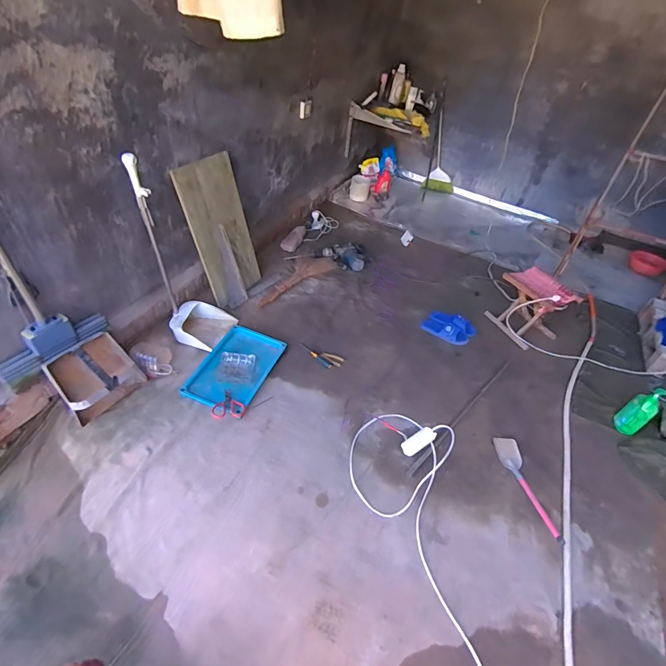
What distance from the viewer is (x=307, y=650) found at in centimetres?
102.4

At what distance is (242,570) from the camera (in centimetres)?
114.9

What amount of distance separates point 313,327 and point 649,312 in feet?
6.173

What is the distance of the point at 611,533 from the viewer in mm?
1267

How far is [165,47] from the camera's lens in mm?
1284

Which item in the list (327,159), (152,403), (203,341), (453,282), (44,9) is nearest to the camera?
(44,9)

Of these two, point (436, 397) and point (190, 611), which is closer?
point (190, 611)

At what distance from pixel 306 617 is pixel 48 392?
3.917ft

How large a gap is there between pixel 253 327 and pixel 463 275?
1324 mm

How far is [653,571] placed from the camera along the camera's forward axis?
119.3 cm

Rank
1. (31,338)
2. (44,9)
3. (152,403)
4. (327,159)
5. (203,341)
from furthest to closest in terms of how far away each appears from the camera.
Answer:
(327,159) > (203,341) > (152,403) > (31,338) > (44,9)

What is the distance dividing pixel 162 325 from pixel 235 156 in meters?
0.866

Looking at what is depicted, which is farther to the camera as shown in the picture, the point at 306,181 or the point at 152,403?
the point at 306,181

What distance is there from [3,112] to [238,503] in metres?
1.321

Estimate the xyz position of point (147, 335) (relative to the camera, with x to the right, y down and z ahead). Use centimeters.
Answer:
(-82.6, 1.2, 165.6)

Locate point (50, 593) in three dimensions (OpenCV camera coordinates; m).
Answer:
(-0.873, 0.805, 1.147)

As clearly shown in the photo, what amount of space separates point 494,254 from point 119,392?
7.742ft

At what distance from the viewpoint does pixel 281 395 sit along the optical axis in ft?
5.195

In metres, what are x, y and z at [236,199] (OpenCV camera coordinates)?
(-0.466, -0.647, 1.797)

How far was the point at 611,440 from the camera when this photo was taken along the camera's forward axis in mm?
1610

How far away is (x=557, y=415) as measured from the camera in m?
1.613

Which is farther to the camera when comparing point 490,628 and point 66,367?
point 66,367

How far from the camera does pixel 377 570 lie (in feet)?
3.712
